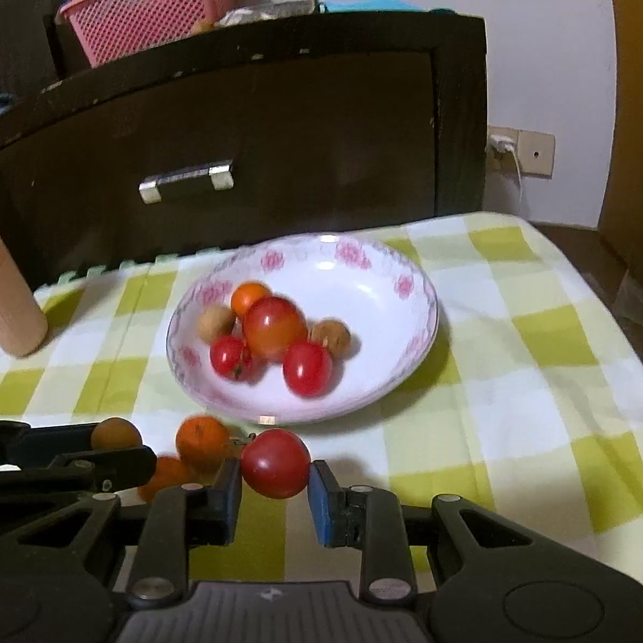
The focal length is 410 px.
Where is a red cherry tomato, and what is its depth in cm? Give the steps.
Location: (274, 462)
Edge pixels: (254, 439), (300, 490)
Size in the image = sqrt((300 - 254)^2 + (490 - 439)^2) = 69 px
Physical size ≈ 2.5 cm
Depth = focal length * physical size / size in the image = 410 * 2.5 / 69 = 14.9 cm
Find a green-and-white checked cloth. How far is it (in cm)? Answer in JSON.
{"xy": [532, 411], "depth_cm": 20.7}
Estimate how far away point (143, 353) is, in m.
0.318
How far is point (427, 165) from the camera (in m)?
0.305
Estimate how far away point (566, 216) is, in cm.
64.5
